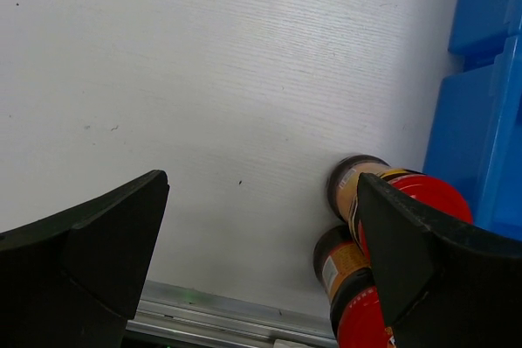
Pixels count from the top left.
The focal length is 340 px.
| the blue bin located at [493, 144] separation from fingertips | 6.4 inches |
